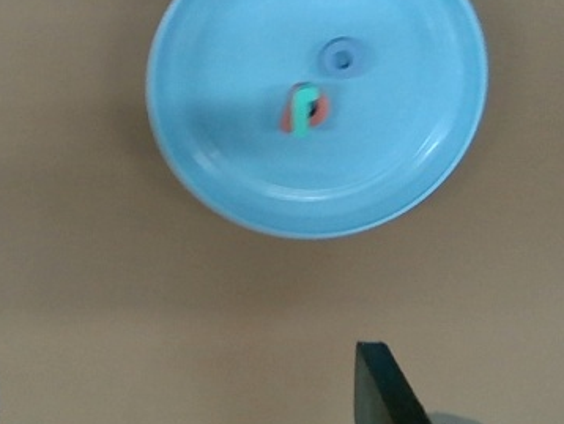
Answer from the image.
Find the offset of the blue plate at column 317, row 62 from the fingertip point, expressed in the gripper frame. 7.1 cm right / 8.2 cm up / 21.2 cm forward
